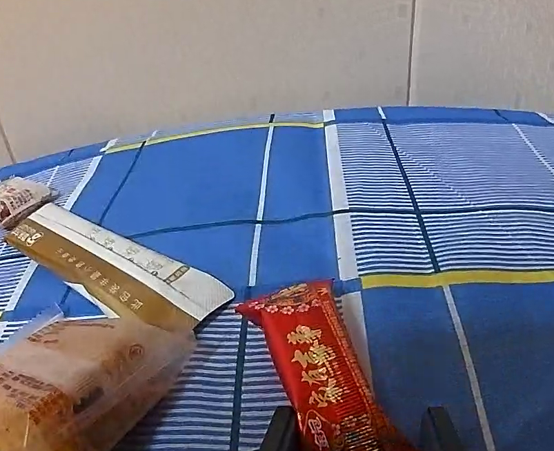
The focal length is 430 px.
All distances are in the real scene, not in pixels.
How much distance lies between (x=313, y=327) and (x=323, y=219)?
0.269 ft

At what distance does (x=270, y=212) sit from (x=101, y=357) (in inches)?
4.56

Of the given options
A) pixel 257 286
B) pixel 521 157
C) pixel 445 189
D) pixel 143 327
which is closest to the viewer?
pixel 143 327

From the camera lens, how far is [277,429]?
0.097 metres

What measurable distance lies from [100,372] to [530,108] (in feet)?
1.305

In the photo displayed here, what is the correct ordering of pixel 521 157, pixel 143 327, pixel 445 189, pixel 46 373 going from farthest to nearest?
pixel 521 157
pixel 445 189
pixel 143 327
pixel 46 373

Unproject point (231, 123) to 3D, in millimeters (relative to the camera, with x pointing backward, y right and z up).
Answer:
(-309, -35, 76)

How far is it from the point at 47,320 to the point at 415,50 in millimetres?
323

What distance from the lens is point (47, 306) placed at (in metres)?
0.182

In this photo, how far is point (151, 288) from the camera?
166 mm

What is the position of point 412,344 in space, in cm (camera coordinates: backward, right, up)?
(-13.6, 4.6, -4.1)

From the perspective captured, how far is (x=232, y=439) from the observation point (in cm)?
11.8

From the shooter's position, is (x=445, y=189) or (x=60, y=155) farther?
(x=60, y=155)

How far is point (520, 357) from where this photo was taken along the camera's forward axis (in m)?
0.124

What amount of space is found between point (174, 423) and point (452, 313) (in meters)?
0.107

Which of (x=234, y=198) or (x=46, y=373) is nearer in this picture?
(x=46, y=373)

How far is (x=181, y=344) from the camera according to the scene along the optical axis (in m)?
0.137

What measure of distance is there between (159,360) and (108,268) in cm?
6.7

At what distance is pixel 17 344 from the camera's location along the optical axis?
126mm

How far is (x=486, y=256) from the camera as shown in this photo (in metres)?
0.166

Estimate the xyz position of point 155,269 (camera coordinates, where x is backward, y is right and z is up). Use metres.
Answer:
(-0.176, -0.052, -0.017)

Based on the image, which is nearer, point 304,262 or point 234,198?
point 304,262

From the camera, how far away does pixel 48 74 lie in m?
0.332
